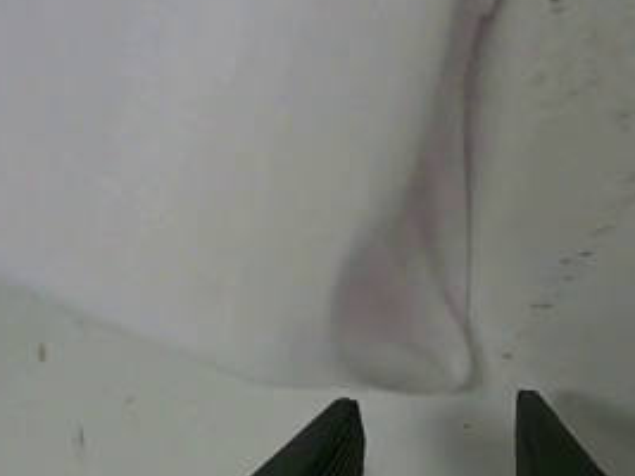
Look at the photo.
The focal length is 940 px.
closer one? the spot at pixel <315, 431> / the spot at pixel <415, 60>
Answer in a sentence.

That would be the spot at pixel <315, 431>.

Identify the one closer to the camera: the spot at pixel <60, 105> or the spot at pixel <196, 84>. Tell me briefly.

The spot at pixel <196, 84>.

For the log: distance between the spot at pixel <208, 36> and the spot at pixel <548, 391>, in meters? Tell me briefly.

About 0.104 meters, straight-line.

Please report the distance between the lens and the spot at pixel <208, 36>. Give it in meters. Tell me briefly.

0.203 meters or so.

